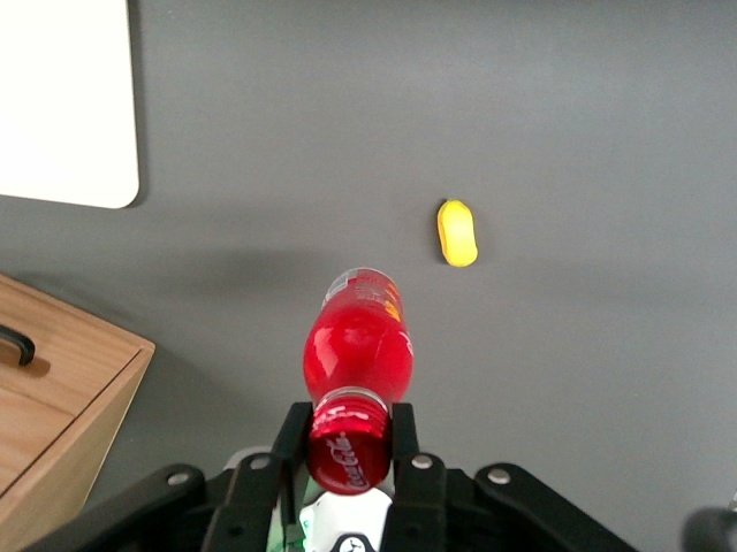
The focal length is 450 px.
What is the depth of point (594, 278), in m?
0.613
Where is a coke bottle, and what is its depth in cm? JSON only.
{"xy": [357, 345], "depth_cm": 17.0}
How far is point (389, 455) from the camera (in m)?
0.128
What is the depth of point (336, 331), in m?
0.180
